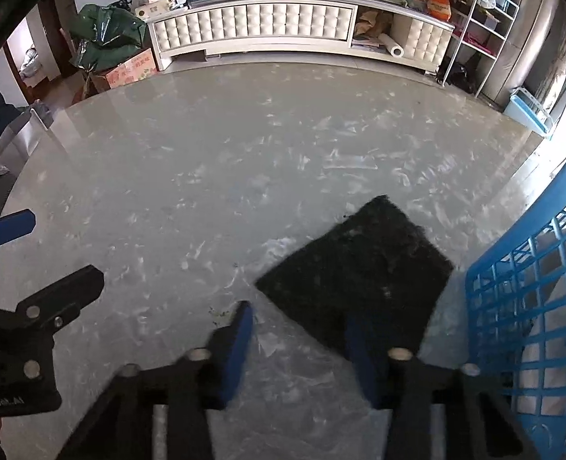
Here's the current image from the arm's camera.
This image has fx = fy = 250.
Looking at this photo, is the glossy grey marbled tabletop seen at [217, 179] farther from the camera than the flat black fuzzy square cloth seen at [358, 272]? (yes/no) yes
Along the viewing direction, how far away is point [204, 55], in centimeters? 113.5 cm
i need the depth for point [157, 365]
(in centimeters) 10.4 cm
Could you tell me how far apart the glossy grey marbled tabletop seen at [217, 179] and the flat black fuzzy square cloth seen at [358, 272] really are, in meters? 0.107 m
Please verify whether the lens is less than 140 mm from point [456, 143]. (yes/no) no
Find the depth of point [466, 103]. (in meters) 0.231 m
